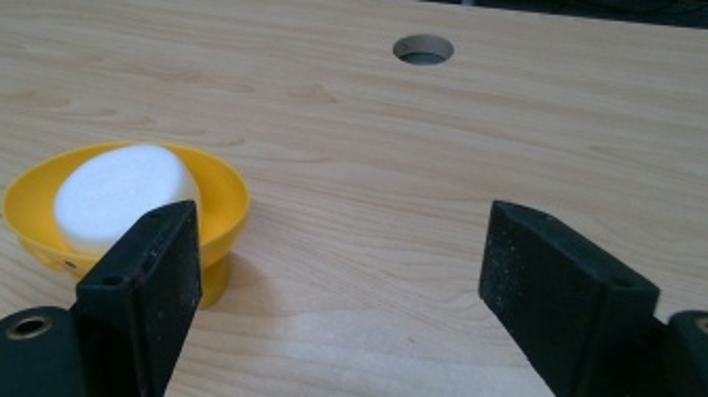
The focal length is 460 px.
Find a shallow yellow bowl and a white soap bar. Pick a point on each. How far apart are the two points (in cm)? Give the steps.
Shallow yellow bowl: pixel (28, 199), depth ≈ 23.2 cm
White soap bar: pixel (134, 178), depth ≈ 21.6 cm
Offset across the image ≈ 6.1 cm
Depth offset = 23.2 − 21.6 = 1.6 cm
Straight-line distance = √(offset across the image² + depth offset²) = √(6.1² + 1.6²) = 6.3 cm
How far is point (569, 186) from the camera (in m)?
0.27
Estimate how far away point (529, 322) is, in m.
0.09
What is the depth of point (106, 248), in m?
0.20
